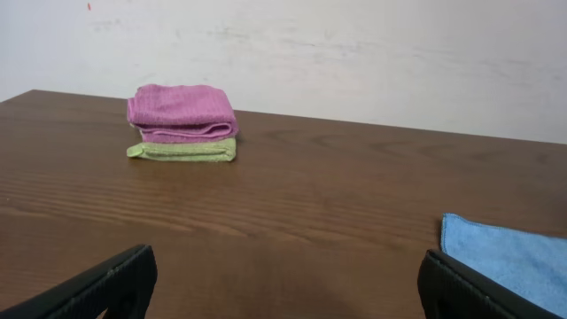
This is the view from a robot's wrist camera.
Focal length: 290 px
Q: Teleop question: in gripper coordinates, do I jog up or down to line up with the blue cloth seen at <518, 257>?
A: It's down.
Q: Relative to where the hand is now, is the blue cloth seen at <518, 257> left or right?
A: Right.
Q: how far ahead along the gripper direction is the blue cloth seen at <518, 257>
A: I'd say 17.9 cm.
